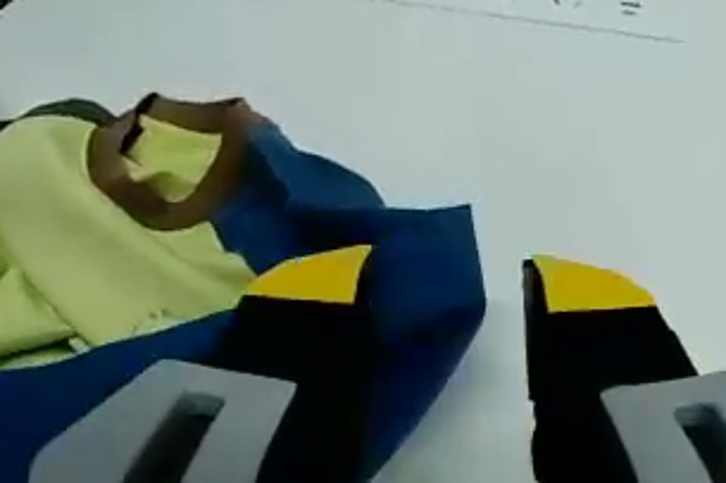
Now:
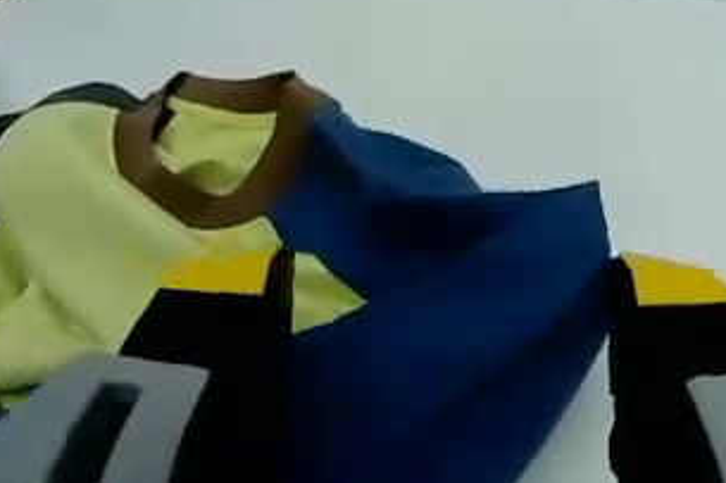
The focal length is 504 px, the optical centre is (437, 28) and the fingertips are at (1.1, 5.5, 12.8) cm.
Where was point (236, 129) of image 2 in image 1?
[191, 146]
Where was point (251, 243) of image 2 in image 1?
[198, 242]
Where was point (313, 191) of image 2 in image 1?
[247, 201]
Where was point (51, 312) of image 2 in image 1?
[27, 294]
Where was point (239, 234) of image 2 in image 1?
[188, 236]
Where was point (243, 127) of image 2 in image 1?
[196, 144]
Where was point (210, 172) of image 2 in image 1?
[166, 182]
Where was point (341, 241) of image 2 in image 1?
[267, 245]
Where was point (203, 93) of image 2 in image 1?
[167, 113]
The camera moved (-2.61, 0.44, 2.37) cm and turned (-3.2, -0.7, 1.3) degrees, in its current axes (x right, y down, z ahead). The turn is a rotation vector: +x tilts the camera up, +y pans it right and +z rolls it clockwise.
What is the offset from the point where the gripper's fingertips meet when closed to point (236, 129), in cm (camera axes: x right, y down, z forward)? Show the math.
Match in image 1: (191, 146)
Lens distortion: too large to triangulate
Depth ~ 21.7 cm
Right of the camera ~ -9.3 cm
Down from the camera ~ 4.7 cm
Offset = (right, down, depth) - fingertips = (-9.3, 4.7, 21.7) - (1.1, 5.5, 12.8) = (-10.4, -0.8, 8.9) cm
Between the fingers? no
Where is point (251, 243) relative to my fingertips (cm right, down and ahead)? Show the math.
Match in image 1: (198, 242)
Lens distortion: too large to triangulate
Depth ~ 16.8 cm
Right of the camera ~ -7.0 cm
Down from the camera ~ 8.1 cm
Offset = (right, down, depth) - fingertips = (-7.0, 8.1, 16.8) - (1.1, 5.5, 12.8) = (-8.1, 2.6, 4.0) cm
Between the fingers? no
